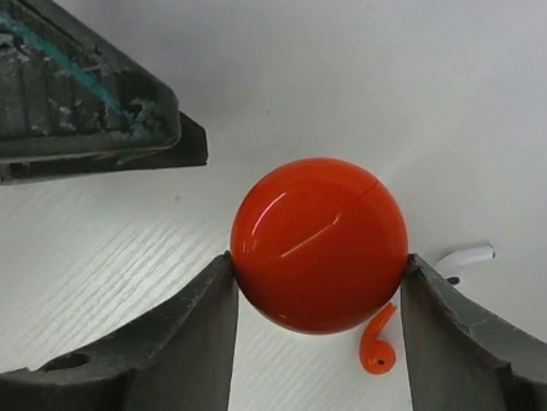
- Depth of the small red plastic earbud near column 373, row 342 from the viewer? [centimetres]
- 21.5 cm.
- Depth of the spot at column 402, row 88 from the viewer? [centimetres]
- 23.1 cm.
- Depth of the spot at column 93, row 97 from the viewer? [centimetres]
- 10.8 cm.
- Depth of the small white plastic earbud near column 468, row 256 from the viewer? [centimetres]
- 21.6 cm.
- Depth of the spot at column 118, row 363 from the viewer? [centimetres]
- 7.5 cm.
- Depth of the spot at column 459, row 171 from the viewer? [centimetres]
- 22.4 cm.
